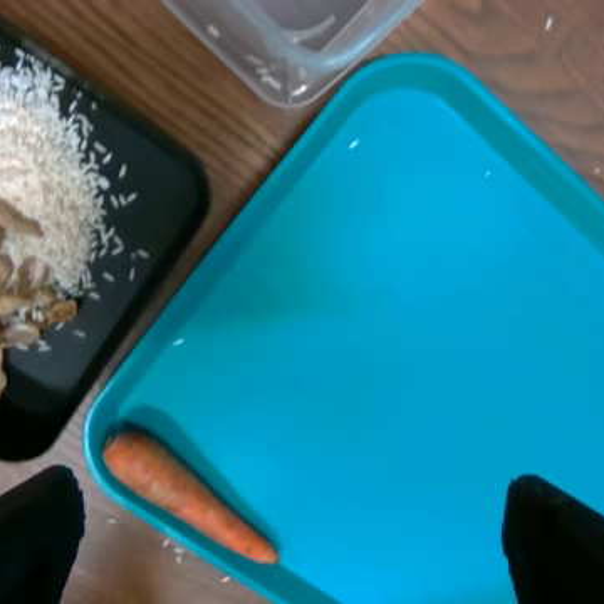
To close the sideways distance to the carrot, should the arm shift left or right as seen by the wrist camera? left
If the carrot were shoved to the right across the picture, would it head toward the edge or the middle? the middle
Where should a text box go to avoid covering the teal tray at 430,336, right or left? left
